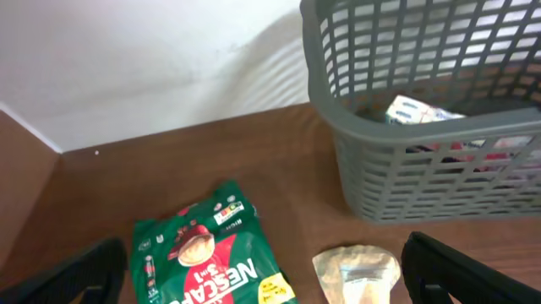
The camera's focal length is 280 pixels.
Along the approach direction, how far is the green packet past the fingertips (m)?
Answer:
I'd say 0.203 meters.
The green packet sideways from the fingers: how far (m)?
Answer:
0.093 meters left, more or less.
